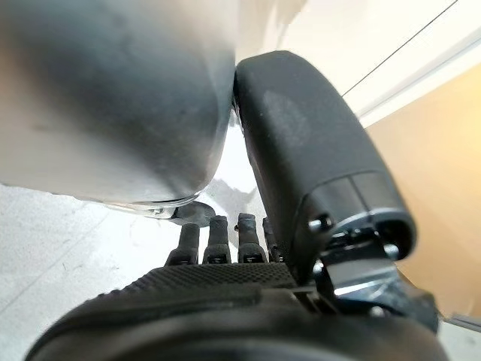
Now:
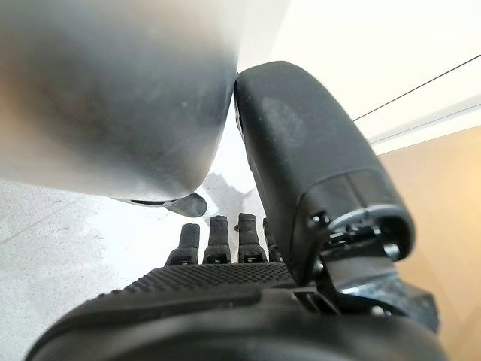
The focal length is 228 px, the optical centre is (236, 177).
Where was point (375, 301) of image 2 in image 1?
on the gripper
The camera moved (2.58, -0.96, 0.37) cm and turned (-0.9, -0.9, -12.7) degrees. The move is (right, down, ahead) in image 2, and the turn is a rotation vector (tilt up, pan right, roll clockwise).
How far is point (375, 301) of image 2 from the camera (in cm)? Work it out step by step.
Same point in image 1: it moves with the camera, so can't triangulate
Depth by eye ~ 4.4 cm
